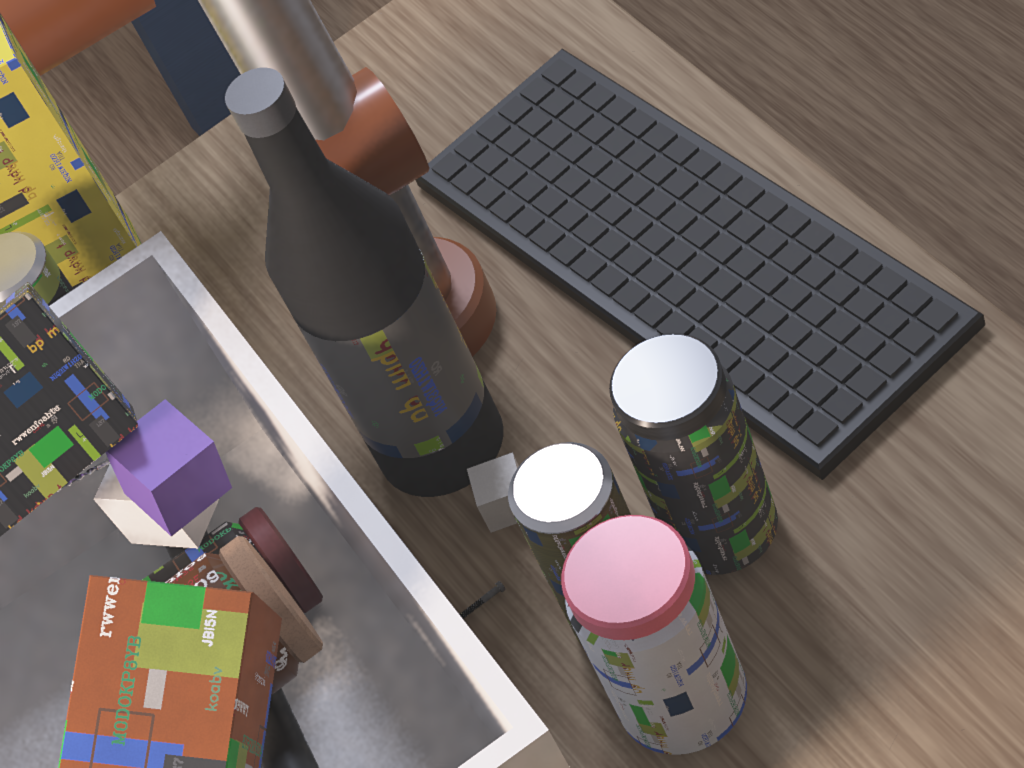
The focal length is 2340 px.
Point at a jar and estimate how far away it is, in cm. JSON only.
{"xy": [654, 634], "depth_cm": 109.8}
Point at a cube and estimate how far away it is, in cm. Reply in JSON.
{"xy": [169, 468], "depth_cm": 119.1}
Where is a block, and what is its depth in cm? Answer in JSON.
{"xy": [494, 490], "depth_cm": 128.5}
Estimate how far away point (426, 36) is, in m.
1.55
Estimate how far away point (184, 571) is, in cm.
115.7
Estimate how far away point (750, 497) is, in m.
1.20
